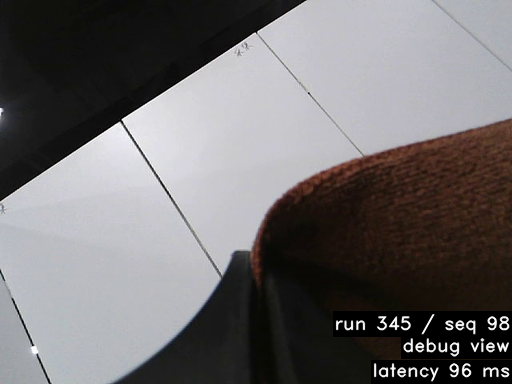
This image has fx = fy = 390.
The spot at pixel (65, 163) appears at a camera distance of 907 millimetres.
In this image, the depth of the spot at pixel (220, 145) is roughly 876 millimetres.
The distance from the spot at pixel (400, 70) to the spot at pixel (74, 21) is 1949 millimetres.
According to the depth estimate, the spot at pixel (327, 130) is 860 millimetres from the camera.
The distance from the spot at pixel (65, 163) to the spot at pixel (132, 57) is 1748 millimetres.
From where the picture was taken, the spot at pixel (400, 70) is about 891 millimetres away.
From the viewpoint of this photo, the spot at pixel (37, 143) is 2313 millimetres away.
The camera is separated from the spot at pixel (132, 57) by 2471 millimetres.
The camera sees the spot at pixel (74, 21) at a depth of 2193 millimetres.
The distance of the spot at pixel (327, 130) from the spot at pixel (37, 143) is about 2034 millimetres.
